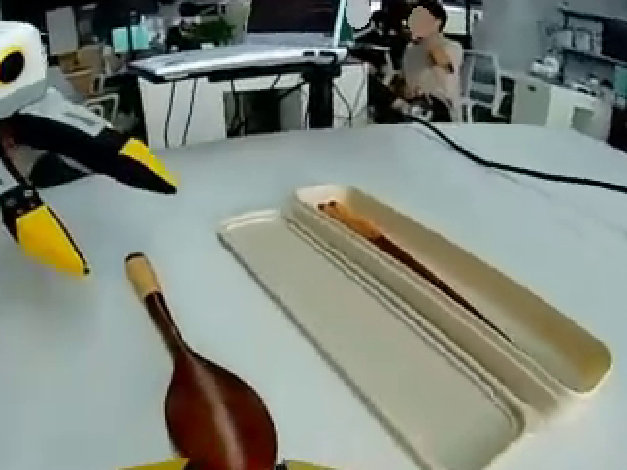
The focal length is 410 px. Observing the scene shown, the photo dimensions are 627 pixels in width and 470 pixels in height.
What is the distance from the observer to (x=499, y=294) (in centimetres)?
21.6

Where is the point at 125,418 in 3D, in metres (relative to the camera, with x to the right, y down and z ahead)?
(-0.078, 0.077, 0.146)

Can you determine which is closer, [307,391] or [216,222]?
[307,391]

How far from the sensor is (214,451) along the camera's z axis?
128 millimetres

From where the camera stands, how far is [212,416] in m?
0.138

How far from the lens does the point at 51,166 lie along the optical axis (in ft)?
1.332

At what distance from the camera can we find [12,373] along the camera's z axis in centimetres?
15.8

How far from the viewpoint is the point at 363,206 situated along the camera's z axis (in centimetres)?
30.8

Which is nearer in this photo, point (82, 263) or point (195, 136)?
point (82, 263)

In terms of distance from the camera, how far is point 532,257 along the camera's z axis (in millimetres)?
287

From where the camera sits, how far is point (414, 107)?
216.6cm

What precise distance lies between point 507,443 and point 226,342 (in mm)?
141

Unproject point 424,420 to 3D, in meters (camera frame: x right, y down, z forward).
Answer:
(0.049, 0.075, 0.155)

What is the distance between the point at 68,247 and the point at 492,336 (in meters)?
0.219

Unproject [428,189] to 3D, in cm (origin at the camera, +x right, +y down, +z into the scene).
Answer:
(11.5, -4.7, 39.7)

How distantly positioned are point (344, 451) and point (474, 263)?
139 mm

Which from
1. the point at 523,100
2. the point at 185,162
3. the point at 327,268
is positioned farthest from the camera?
the point at 523,100

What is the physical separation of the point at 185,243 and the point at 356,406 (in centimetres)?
17.9

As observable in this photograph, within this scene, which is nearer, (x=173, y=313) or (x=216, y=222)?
(x=173, y=313)

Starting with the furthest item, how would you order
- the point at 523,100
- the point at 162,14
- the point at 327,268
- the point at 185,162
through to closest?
the point at 162,14, the point at 523,100, the point at 185,162, the point at 327,268

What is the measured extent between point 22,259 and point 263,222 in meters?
0.195

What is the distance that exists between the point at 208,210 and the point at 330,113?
0.481m

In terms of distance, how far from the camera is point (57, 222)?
196 millimetres
